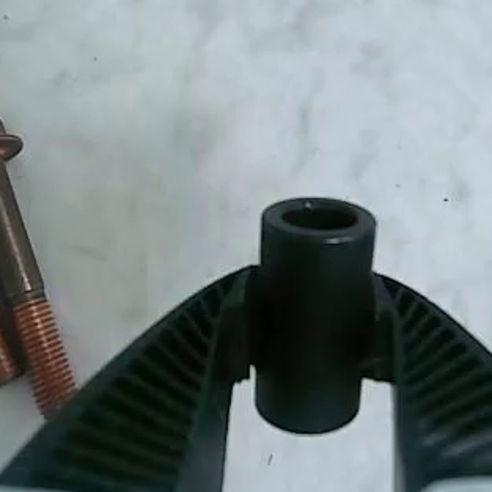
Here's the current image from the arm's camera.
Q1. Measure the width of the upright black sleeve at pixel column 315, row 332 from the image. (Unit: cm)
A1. around 2.3 centimeters

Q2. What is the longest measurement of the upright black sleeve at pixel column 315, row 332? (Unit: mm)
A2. around 42 millimeters

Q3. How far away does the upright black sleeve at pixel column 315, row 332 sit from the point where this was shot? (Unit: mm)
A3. around 121 millimeters

